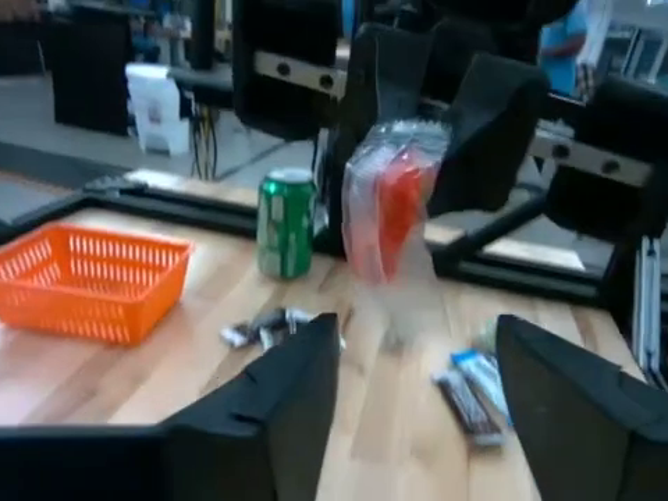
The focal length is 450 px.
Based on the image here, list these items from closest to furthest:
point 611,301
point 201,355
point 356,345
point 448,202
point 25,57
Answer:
point 448,202 < point 201,355 < point 356,345 < point 611,301 < point 25,57

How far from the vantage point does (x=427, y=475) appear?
1.031 ft

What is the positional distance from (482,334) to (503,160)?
33.0 cm

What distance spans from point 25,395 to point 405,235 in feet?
1.17

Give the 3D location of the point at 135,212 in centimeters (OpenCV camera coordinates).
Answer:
(-27.2, -5.3, 65.1)

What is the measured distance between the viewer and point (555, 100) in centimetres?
16.7

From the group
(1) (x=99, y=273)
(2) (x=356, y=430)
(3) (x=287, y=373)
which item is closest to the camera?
(3) (x=287, y=373)

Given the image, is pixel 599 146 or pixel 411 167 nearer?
pixel 411 167

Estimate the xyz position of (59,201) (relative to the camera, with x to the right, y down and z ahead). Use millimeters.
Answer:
(-363, -66, 635)

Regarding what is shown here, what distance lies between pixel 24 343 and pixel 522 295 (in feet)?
1.72

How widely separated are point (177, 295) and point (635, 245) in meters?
0.52

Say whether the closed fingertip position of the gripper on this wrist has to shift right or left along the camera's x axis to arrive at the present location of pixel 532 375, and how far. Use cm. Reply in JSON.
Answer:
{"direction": "right", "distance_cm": 1.7}

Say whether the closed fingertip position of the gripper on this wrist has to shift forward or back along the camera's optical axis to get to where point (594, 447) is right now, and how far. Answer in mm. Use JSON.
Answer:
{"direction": "back", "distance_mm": 45}

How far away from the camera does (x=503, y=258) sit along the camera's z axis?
60.6 centimetres

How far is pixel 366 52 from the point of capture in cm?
16.5

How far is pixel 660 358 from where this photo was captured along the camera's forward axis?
450 millimetres

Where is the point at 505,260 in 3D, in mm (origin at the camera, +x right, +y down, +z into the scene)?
(237, 14, 601)

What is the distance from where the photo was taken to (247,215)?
0.66m

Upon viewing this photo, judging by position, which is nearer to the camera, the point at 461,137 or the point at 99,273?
the point at 461,137

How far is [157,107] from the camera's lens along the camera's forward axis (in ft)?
11.79

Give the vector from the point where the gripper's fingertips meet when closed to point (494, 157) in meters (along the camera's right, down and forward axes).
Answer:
(0.038, -0.054, 0.052)

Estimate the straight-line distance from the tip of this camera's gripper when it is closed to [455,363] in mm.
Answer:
336

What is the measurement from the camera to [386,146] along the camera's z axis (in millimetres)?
130

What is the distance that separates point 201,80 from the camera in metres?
0.95

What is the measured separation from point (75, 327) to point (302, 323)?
7.69 inches

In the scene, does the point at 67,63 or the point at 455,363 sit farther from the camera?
the point at 67,63

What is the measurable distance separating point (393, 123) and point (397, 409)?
0.935ft
